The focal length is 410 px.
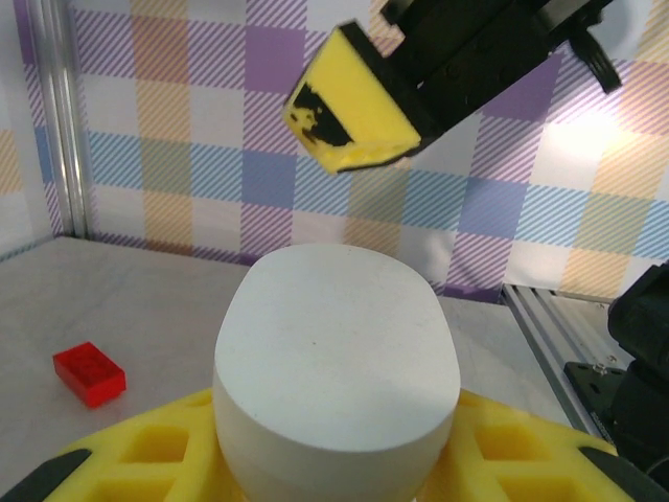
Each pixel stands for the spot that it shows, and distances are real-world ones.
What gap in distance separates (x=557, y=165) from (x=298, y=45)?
1.353 ft

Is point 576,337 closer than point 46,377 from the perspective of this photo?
No

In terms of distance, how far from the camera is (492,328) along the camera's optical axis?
524 millimetres

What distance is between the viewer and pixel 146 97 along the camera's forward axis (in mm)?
641

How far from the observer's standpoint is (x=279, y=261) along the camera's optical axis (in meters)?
0.09

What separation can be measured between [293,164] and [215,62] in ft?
0.62

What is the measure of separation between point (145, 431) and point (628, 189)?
2.327ft

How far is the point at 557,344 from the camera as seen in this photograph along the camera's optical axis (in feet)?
1.65

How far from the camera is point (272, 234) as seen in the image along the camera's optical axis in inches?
27.19

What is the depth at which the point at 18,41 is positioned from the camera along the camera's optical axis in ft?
1.90

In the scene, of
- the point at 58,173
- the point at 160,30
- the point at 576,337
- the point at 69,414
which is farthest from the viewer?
the point at 58,173

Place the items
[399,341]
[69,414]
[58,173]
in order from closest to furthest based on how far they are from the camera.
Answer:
[399,341] → [69,414] → [58,173]

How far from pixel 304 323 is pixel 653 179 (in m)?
0.70

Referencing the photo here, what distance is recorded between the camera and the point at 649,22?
20.45 inches

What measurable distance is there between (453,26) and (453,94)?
0.085 ft

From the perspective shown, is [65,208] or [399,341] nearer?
[399,341]

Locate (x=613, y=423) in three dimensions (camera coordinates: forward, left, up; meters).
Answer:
(0.367, -0.257, -0.154)

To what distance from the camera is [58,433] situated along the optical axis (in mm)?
310

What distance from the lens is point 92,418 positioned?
0.33m

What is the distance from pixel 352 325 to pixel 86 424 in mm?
342

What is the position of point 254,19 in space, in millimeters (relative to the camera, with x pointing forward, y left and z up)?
(580, 105, 332)

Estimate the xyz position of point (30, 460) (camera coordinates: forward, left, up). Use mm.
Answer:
(287, 210, -147)

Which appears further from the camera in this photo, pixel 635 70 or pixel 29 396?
pixel 635 70
